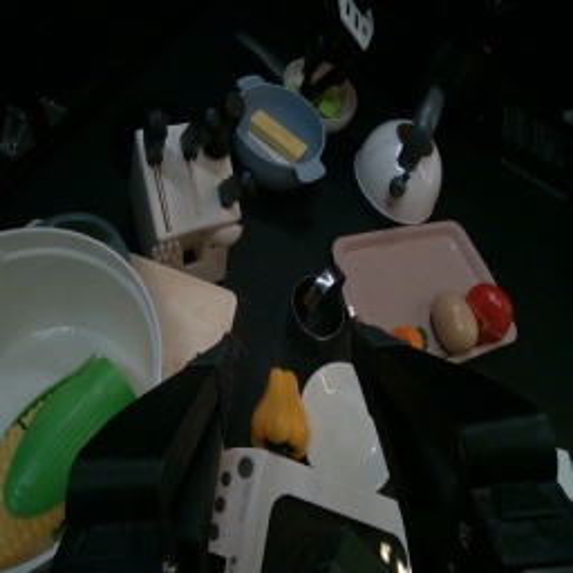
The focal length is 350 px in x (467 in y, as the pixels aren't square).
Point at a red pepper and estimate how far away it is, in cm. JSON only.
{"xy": [489, 310], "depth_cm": 37.6}
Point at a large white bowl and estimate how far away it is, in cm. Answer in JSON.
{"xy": [68, 280], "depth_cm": 19.2}
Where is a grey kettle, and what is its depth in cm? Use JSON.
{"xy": [404, 162], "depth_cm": 43.9}
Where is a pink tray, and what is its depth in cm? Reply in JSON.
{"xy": [392, 258], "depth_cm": 44.3}
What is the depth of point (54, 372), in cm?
20.1
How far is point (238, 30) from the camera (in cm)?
60.3
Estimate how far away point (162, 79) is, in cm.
50.4
